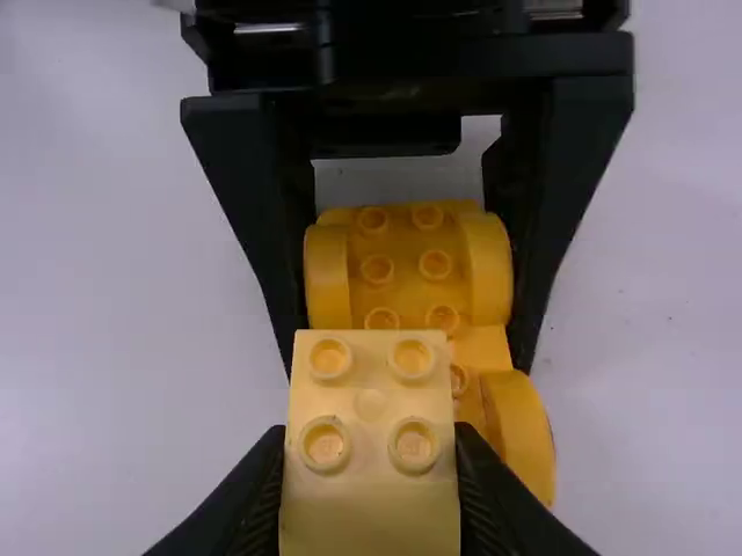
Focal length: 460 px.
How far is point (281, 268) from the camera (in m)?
0.112
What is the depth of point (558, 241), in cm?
10.6
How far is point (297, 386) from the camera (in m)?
0.090
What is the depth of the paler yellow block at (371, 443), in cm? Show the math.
Physical size ≈ 3.1 cm
Endpoints: (286, 443), (453, 443)
Apparent size = 453 - 286 = 167 px
Depth = focal length × physical size / apparent size = 460 × 3.1 / 167 = 8.5 cm
